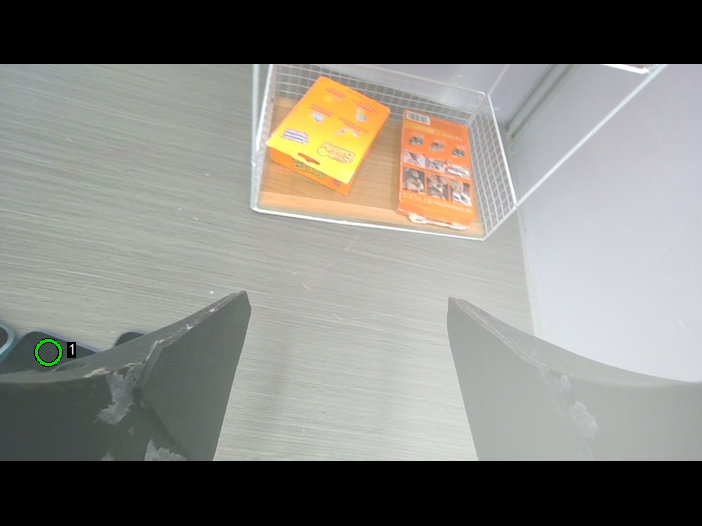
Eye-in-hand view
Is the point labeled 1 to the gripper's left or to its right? My answer: left.
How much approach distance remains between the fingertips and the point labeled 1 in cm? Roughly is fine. It's 5 cm.
